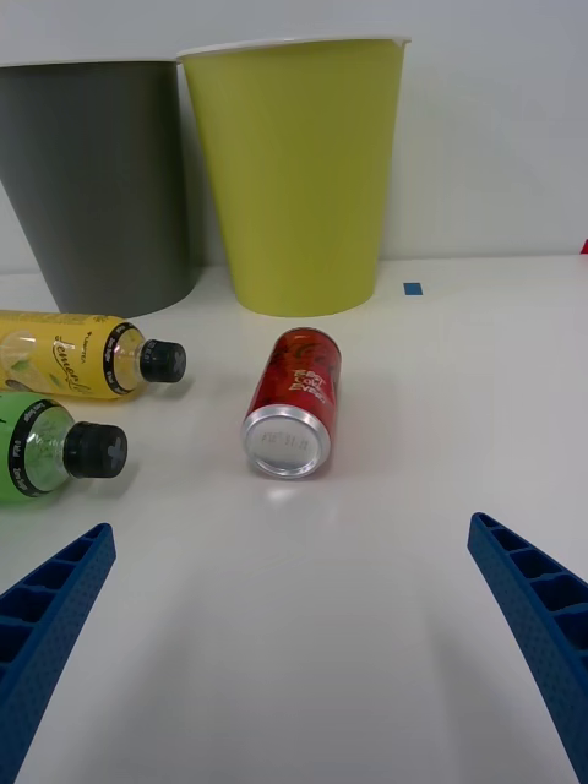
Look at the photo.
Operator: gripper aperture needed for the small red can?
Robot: The width across the small red can works out to 50 millimetres.
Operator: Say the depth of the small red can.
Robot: In camera coordinates, the small red can has a depth of 267 millimetres.
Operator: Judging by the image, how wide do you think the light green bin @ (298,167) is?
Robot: Width-wise, the light green bin @ (298,167) comes in at 175 millimetres.
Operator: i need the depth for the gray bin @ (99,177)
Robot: The estimated depth of the gray bin @ (99,177) from the camera is 426 millimetres.
